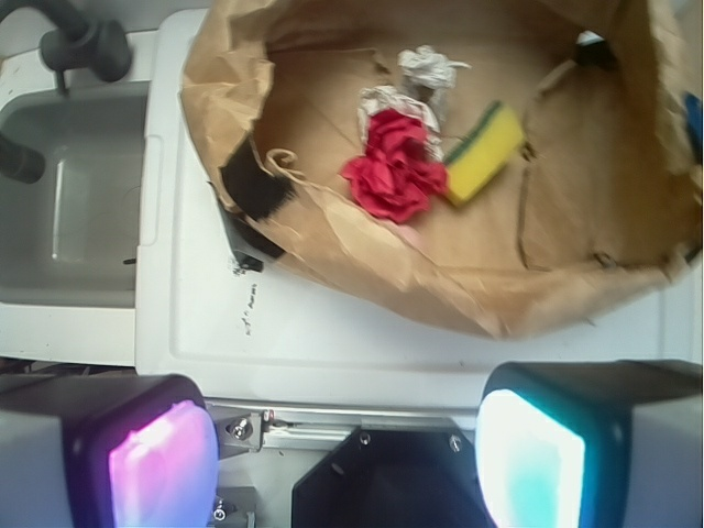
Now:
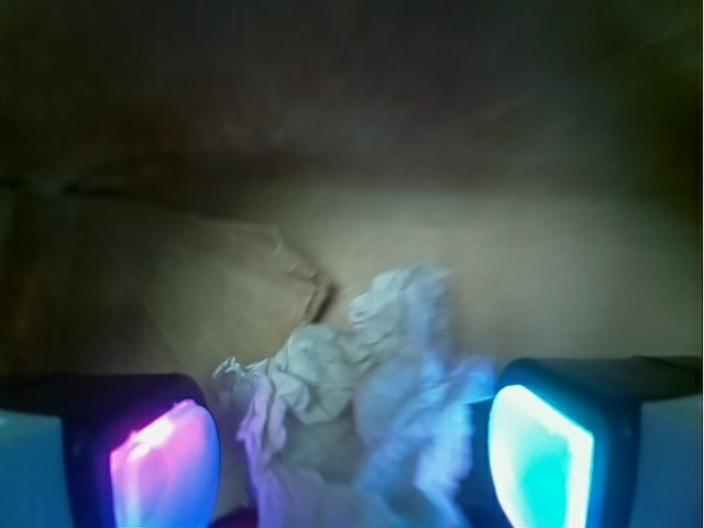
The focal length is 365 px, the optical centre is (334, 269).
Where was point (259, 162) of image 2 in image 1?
[355, 34]
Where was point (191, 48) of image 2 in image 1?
out of view
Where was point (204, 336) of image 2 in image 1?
[338, 104]
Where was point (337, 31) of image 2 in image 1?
out of view
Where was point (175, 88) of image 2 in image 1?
out of view
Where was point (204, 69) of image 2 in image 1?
out of view
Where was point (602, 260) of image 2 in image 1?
[492, 66]
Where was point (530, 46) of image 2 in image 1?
out of view
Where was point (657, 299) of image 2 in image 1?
[515, 79]
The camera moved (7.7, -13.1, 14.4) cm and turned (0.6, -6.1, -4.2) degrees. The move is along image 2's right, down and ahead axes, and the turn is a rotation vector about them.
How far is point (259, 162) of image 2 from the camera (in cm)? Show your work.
In image 1: (355, 34)
Lens distortion: too large to triangulate
Depth ≈ 10.7 cm
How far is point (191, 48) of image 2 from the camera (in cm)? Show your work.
In image 1: out of view, so can't triangulate
Depth ≈ 7.2 cm
